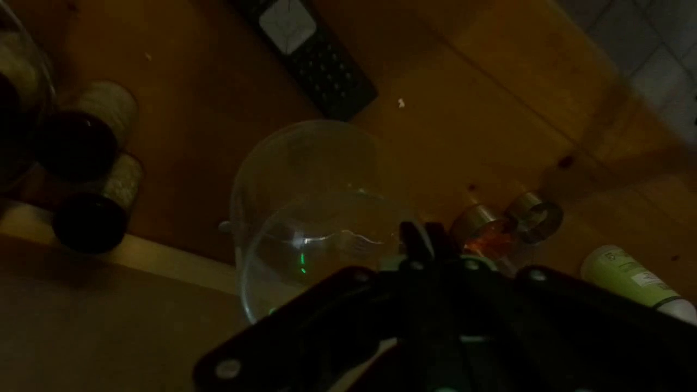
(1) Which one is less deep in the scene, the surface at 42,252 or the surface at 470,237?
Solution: The surface at 42,252.
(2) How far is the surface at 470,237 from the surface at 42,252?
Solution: 0.417 m.
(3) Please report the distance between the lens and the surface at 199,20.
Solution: 0.309 m.
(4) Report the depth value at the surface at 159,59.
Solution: 0.317 m.
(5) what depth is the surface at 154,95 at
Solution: 0.330 m.
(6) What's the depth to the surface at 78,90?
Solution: 0.315 m.
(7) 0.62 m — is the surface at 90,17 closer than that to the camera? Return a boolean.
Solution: True
